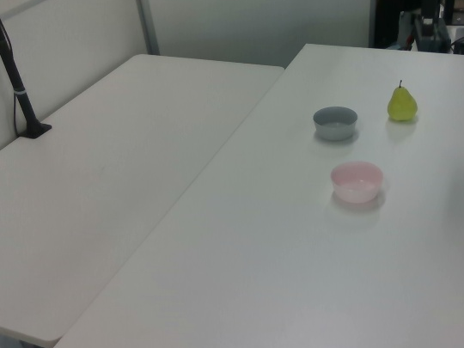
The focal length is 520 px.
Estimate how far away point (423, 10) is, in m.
0.997
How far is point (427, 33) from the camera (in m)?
1.035
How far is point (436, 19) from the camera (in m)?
1.108
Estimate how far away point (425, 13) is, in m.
0.998
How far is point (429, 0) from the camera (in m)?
0.985
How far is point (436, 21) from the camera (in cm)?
111.1
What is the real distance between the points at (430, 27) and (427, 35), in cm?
2.1
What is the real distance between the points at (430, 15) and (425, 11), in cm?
1.3
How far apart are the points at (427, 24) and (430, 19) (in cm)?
1.2
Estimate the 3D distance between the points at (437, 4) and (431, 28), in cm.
4.6
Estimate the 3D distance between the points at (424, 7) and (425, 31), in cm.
5.4
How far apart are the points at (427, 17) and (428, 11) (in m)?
0.020
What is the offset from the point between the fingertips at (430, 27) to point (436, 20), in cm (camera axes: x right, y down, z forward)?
2.0, -2.5, 2.9
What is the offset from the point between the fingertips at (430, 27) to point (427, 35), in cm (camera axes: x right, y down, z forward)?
-1.8, 2.7, -3.8
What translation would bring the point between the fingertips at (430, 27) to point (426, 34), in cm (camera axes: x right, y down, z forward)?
-2.0, 2.5, -3.8
